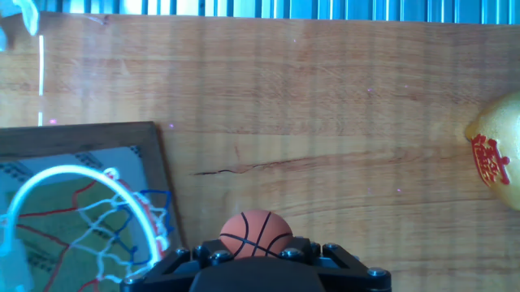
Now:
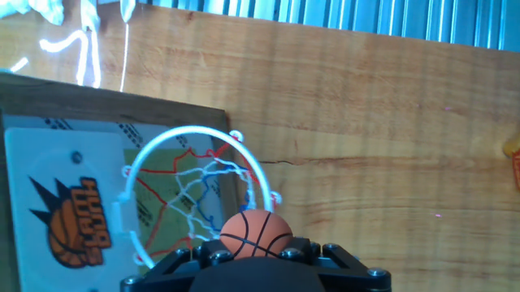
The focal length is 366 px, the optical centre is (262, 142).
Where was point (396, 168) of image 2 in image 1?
[348, 166]
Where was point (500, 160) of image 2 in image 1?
[462, 146]
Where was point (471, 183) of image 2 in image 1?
[431, 174]
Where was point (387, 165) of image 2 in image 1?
[338, 163]
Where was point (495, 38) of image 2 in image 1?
[450, 10]
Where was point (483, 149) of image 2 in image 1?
[443, 136]
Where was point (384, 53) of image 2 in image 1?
[326, 40]
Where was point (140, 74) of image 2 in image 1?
[57, 90]
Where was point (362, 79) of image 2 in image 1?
[304, 71]
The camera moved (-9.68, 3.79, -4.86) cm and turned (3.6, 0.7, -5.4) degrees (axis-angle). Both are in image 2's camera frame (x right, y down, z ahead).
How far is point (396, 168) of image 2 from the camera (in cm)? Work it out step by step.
Match in image 1: (348, 166)
Lens distortion: small
With the camera's turn undone = (348, 166) rotated by (-3.6, -0.7, 5.4) degrees = (340, 197)
Shift in x = 340 - 396 = -56 px
Pixels from centre = 340 - 262 = 78 px
Depth = (focal length × move right - pixels from centre × move ahead) / shift = (366 × (-9.68) - 78 × (-4.86)) / (-56) = (-3542.88 - (-379.08)) / (-56) = -3163.8 / (-56) = 56.5 cm
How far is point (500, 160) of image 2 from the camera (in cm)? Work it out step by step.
Match in image 1: (462, 146)
Lens distortion: small
With the camera's turn undone = (462, 146) rotated by (-3.6, -0.7, 5.4) degrees = (455, 187)
Shift in x = 455 - 500 = -45 px
Pixels from centre = 455 - 262 = 193 px
Depth = (focal length × move right - pixels from centre × move ahead) / shift = (366 × (-9.68) - 193 × (-4.86)) / (-45) = (-3542.88 - (-937.98)) / (-45) = -2604.9 / (-45) = 57.9 cm
